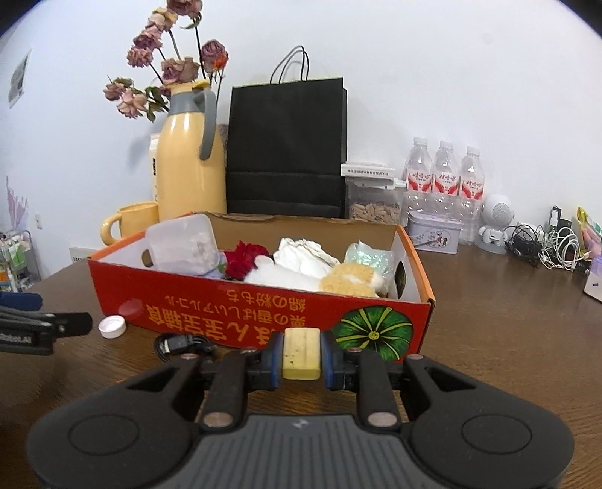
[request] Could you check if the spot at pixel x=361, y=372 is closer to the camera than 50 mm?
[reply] No
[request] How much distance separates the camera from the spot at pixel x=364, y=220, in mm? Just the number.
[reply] 528
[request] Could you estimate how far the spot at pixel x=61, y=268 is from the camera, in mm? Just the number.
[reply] 1083
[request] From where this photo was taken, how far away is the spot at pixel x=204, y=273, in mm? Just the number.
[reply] 292
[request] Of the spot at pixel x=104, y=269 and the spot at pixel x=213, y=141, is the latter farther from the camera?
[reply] Yes
